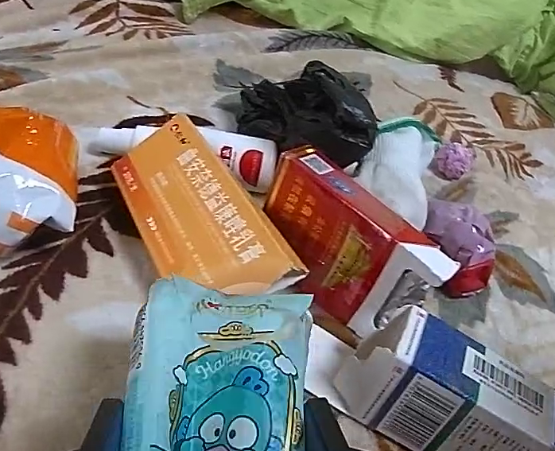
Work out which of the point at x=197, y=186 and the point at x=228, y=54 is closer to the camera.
point at x=197, y=186
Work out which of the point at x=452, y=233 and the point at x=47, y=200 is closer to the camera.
point at x=47, y=200
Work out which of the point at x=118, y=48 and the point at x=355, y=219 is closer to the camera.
point at x=355, y=219
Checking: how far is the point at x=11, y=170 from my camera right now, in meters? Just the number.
0.170
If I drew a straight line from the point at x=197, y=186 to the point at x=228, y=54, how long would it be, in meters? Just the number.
0.250
